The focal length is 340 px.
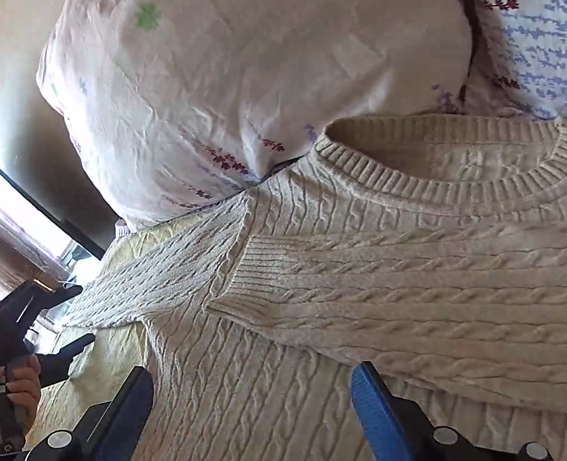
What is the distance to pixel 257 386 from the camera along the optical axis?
0.634ft

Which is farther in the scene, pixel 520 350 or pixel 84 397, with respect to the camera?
pixel 84 397

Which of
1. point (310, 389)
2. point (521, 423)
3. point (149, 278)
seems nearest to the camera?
point (521, 423)

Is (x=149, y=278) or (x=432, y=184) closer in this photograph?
(x=432, y=184)

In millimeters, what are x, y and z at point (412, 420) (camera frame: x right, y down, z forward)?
(36, 50, 77)

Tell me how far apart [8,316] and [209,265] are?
0.774ft

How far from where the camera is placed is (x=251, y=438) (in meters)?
0.170

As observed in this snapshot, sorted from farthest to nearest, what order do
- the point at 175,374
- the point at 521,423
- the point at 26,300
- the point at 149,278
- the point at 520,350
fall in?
the point at 149,278 > the point at 26,300 > the point at 175,374 > the point at 520,350 > the point at 521,423

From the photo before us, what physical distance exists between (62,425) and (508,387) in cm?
43.9

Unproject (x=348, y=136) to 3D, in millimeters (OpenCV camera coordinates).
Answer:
(50, -73, 253)

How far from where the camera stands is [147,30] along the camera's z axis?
21.8 centimetres

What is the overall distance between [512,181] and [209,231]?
11.43 inches

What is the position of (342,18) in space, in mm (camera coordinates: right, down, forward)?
(42, -144, 195)

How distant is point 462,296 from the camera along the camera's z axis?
16.0 cm

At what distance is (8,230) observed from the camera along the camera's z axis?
6.301 ft

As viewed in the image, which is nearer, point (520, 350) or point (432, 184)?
point (520, 350)

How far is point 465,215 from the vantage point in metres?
0.192

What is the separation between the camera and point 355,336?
0.181m

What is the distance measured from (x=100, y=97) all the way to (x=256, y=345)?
0.899 feet

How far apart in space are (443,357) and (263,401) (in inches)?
4.20

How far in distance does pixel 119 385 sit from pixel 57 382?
0.504 ft

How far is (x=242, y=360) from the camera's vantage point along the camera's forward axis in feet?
0.706

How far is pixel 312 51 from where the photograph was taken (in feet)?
0.707
